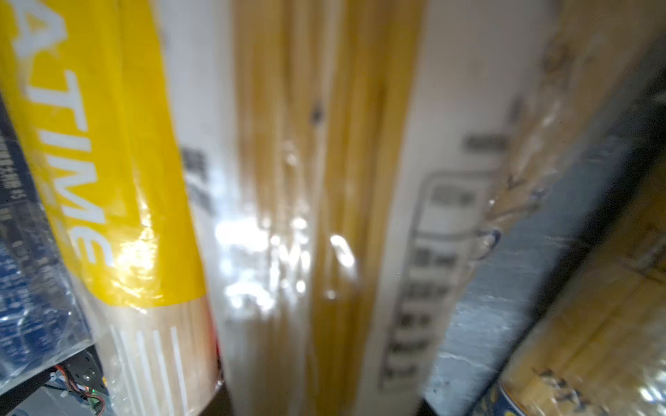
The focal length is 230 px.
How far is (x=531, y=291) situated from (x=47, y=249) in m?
0.21

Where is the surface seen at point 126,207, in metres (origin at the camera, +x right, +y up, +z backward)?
(-0.056, 0.000, -0.069)

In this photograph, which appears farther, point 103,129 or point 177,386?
point 177,386

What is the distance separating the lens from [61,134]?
62mm

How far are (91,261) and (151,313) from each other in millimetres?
25

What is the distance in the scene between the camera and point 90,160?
0.209 feet

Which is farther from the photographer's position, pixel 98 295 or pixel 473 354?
pixel 473 354

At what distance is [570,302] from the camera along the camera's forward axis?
0.09 m

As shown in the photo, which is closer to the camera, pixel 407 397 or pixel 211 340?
pixel 407 397

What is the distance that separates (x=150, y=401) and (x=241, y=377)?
82 mm

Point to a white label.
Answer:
[441, 208]

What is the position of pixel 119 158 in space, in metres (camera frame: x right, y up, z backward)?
(-0.054, 0.013, -0.063)

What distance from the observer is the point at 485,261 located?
0.324 feet

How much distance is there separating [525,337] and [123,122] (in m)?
0.17

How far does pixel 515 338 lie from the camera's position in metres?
0.11

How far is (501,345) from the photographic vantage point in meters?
0.11

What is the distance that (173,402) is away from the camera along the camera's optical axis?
106mm

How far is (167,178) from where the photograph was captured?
0.225ft
